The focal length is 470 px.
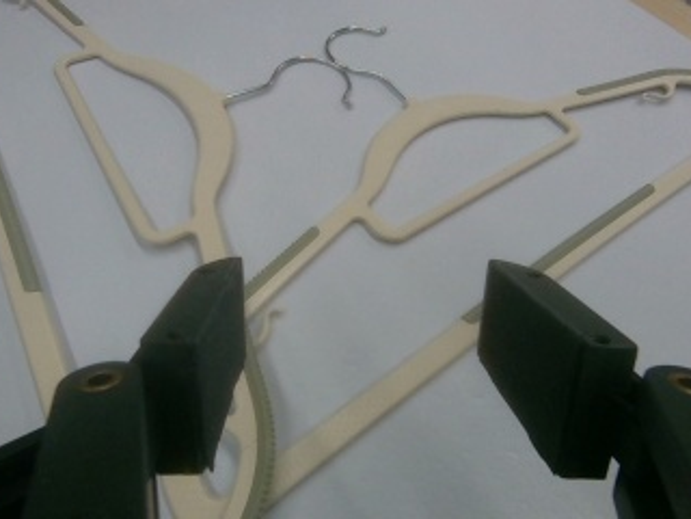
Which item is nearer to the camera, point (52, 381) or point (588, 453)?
point (588, 453)

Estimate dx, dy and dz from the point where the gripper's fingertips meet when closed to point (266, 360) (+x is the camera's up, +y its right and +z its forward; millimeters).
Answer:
(-34, -35, 76)

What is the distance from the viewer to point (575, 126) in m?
0.289

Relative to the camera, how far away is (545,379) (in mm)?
80

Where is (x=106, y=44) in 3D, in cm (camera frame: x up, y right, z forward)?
(13.1, -14.6, 27.7)

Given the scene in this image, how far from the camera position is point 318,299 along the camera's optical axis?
0.207 metres

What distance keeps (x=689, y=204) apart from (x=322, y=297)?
21.5 cm

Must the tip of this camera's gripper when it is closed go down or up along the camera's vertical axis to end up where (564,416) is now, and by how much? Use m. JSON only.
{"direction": "down", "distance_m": 0.018}

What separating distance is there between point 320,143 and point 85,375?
21.0 cm

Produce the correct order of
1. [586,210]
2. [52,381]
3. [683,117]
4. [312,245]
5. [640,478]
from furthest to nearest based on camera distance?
1. [683,117]
2. [586,210]
3. [312,245]
4. [52,381]
5. [640,478]

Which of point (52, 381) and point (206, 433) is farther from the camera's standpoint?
point (52, 381)

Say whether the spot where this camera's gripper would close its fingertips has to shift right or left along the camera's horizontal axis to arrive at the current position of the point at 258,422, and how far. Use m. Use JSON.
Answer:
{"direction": "left", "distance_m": 0.035}

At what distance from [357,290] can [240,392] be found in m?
0.068

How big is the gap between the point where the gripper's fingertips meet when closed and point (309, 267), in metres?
0.104

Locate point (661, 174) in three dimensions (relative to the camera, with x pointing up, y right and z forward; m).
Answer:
(0.050, 0.184, 0.281)

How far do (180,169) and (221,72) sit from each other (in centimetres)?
7.9

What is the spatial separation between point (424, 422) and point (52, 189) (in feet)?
0.661

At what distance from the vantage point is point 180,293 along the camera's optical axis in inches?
3.32

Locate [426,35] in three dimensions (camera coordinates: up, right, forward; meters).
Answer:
(0.154, 0.055, 0.325)

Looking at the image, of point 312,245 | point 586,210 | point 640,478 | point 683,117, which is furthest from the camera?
point 683,117

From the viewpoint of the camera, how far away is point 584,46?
34.1cm

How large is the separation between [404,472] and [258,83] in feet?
0.733

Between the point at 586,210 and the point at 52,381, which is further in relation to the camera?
the point at 586,210

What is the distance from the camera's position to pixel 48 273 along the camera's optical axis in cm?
19.7

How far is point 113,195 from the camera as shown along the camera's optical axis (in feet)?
0.729

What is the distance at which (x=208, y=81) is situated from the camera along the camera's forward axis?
273 mm

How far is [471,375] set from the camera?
0.198 m
